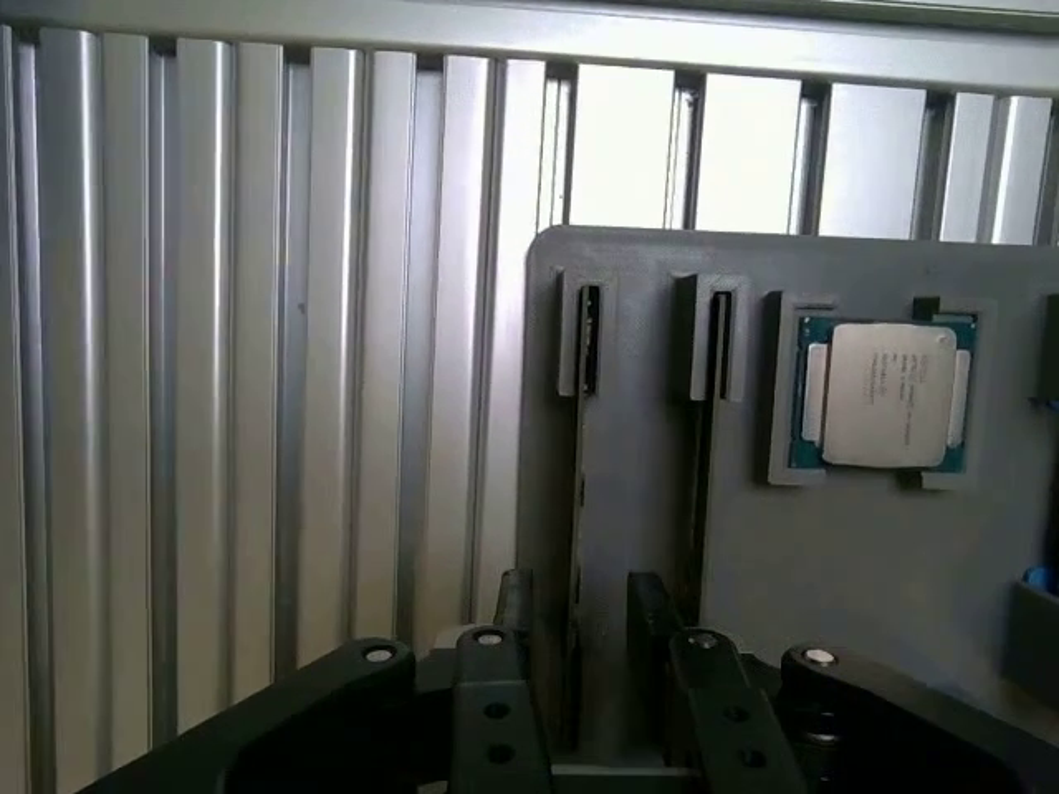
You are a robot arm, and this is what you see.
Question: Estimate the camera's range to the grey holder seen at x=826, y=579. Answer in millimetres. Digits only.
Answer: 208

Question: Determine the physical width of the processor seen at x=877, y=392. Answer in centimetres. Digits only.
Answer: 5.1

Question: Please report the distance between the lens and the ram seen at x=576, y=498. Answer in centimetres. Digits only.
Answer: 18.0

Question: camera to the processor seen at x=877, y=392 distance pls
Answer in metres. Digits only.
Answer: 0.189

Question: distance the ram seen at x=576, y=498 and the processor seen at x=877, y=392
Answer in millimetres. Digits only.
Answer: 94

